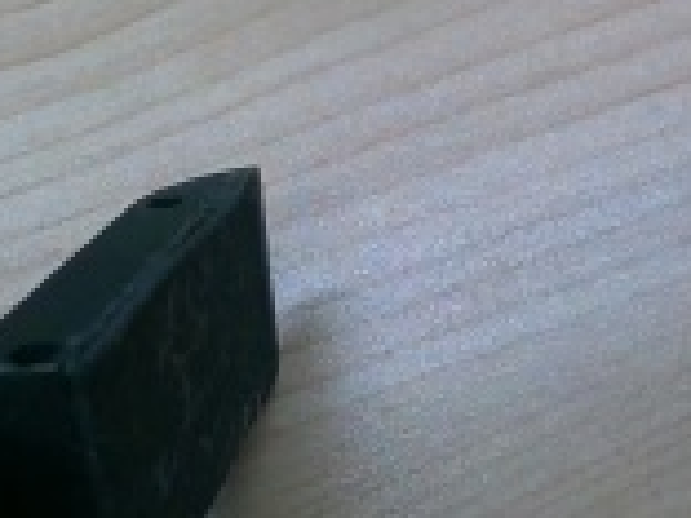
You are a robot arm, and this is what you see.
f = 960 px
From where the picture was taken, the spot at pixel (662,489) is about 9.4 cm away.
From where the picture was taken, the spot at pixel (502,117) is about 11.5 cm away.
From where the picture was taken, the spot at pixel (542,24) is about 12.0 cm away.
From where the picture was taken, the spot at pixel (316,250) is about 11.2 cm away.
From where the picture was taken, the spot at pixel (467,338) is about 10.5 cm away.
From where the picture was taken, the spot at pixel (684,263) is about 10.3 cm away.
From the lens, the spot at pixel (626,139) is about 11.1 cm away.
